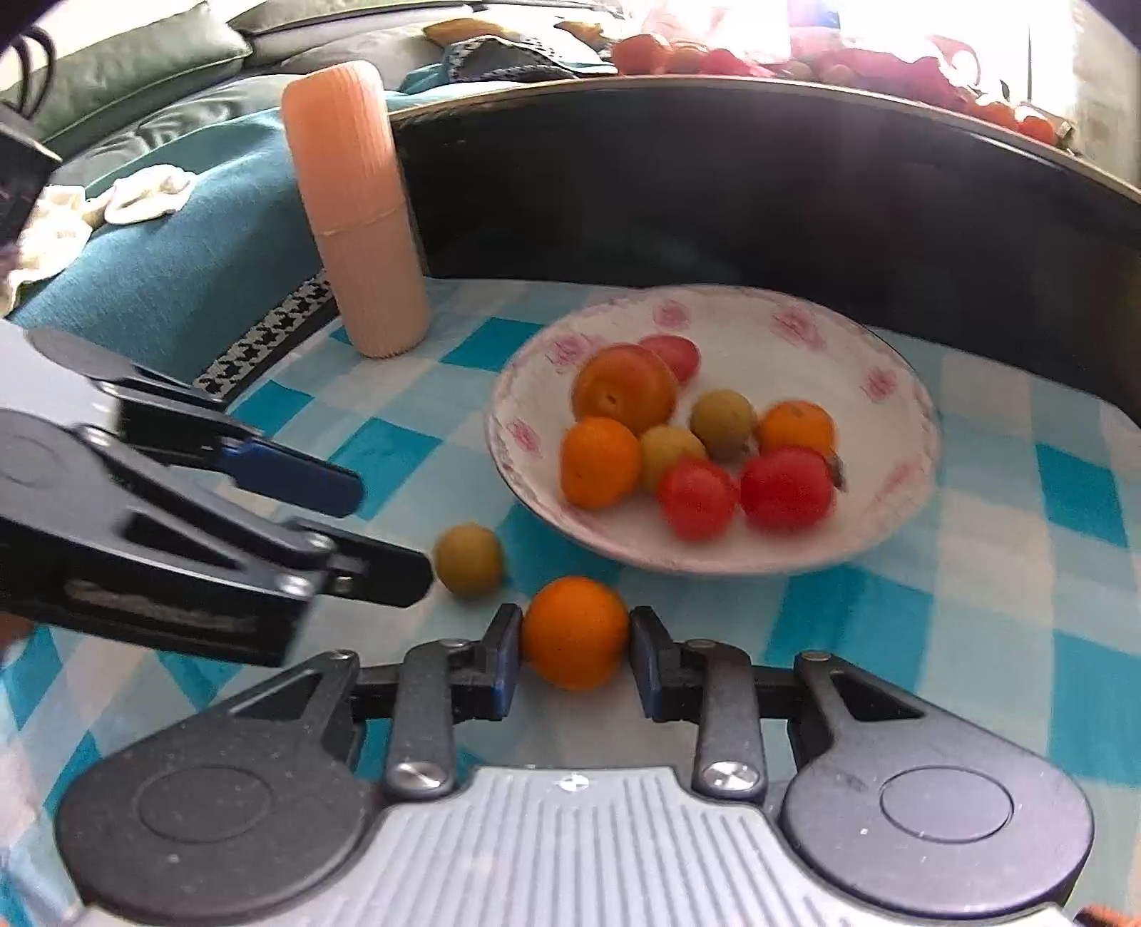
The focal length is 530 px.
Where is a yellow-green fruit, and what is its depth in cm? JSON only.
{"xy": [468, 558], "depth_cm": 17.7}
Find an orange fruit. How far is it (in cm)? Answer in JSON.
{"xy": [575, 632], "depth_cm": 12.8}
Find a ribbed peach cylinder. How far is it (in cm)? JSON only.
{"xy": [357, 214], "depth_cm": 25.1}
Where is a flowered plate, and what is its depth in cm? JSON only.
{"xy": [885, 400], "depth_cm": 20.1}
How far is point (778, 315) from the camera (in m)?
0.251
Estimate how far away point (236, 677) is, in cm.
17.2
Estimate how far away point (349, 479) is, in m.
0.173
